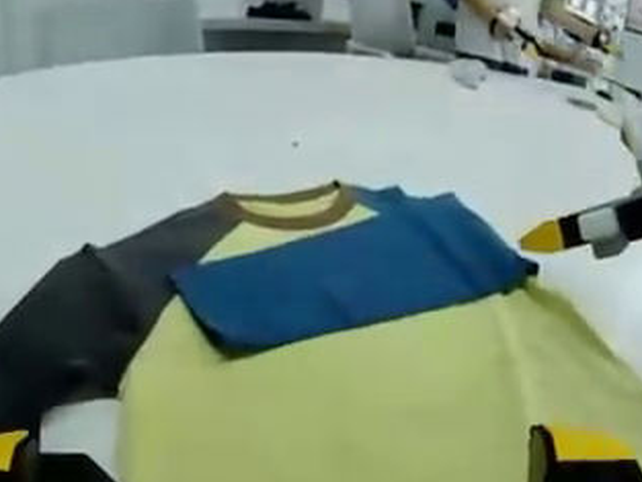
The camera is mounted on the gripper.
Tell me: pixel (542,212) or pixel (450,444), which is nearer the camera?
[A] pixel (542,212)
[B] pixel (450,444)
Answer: [B]
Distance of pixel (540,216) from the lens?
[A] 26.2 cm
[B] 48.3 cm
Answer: [B]
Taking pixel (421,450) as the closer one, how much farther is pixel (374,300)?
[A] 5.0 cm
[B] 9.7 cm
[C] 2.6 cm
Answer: [B]
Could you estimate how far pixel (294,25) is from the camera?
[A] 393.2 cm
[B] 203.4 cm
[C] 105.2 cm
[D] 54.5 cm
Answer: [B]
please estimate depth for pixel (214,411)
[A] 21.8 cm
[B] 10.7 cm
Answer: [A]
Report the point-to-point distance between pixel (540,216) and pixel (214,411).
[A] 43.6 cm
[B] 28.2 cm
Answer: [A]
